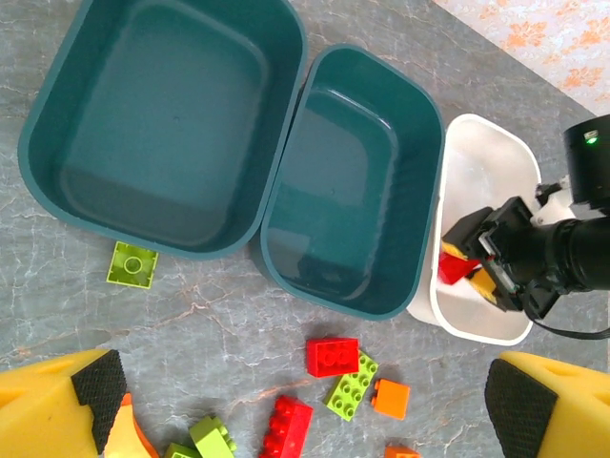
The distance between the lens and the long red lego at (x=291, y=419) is 31.9 centimeters.
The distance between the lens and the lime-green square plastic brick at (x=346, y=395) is 36.9 centimeters.
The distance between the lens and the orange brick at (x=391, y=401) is 37.7 centimeters.
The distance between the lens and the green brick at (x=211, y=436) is 28.9 centimeters.
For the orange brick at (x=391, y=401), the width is 3.1 centimeters.
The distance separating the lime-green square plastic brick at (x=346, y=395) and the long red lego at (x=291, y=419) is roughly 7.3 centimeters.
